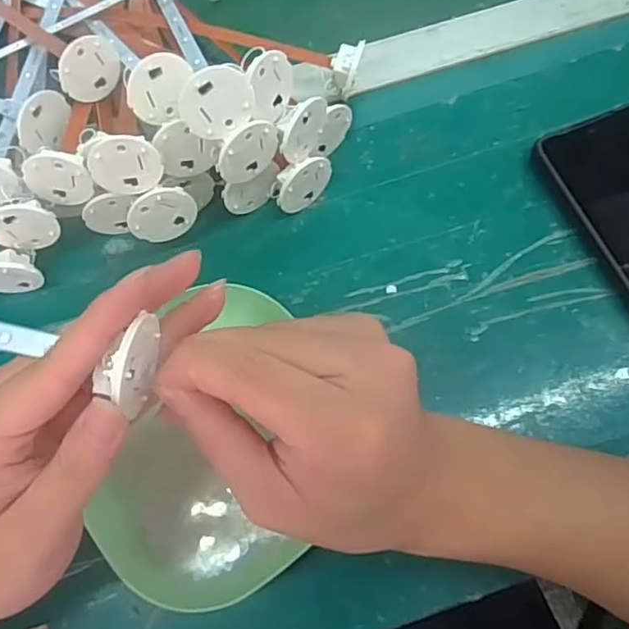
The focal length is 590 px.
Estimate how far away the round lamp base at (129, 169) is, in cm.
31.8
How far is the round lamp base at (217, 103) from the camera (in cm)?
30.1
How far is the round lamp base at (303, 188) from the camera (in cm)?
36.1
